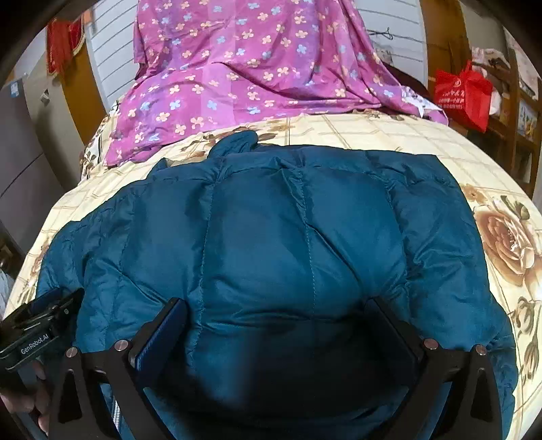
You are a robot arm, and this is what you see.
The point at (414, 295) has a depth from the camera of 9 cm.
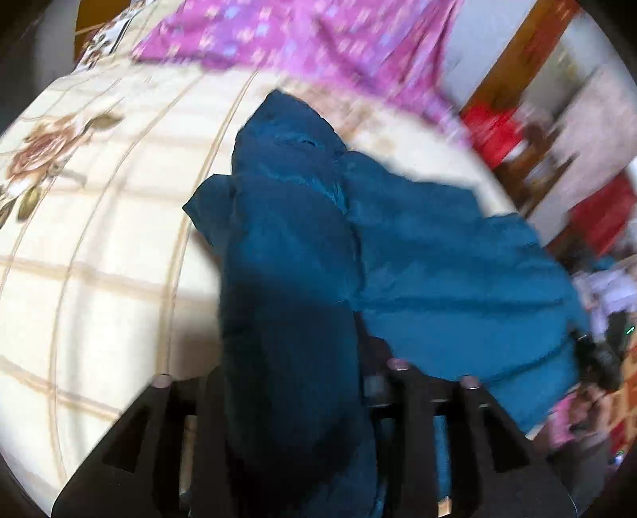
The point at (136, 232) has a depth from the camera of 17 cm.
